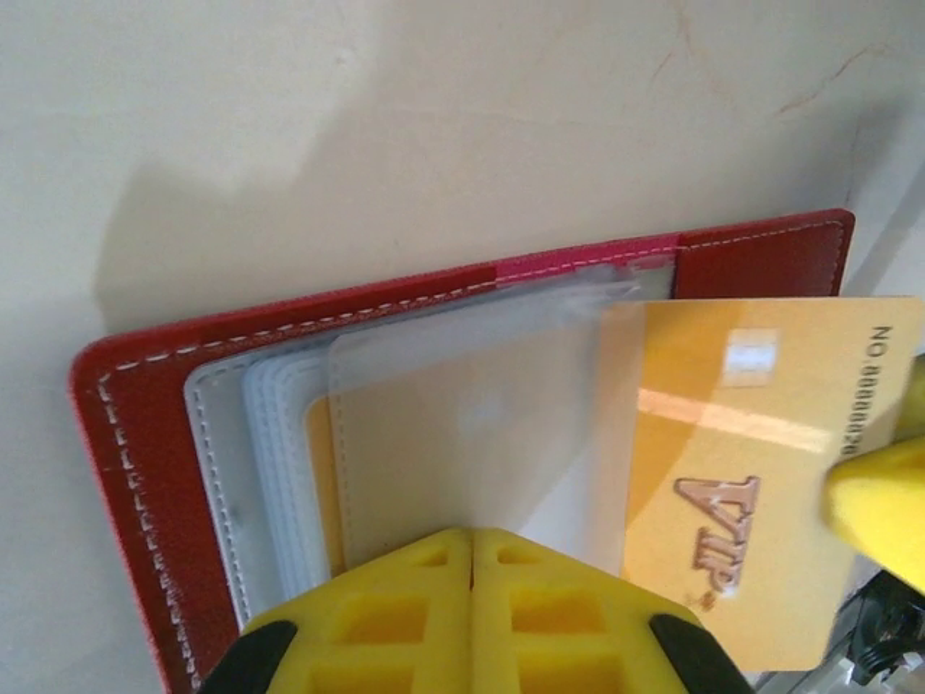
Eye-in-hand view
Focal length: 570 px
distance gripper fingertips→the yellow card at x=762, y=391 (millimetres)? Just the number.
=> 60
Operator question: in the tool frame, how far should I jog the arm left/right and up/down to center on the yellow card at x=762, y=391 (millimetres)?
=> right: 52, up: 20
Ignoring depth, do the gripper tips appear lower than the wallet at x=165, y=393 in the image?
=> yes
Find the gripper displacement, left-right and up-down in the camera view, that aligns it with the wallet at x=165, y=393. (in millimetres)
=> left: 37, up: 38
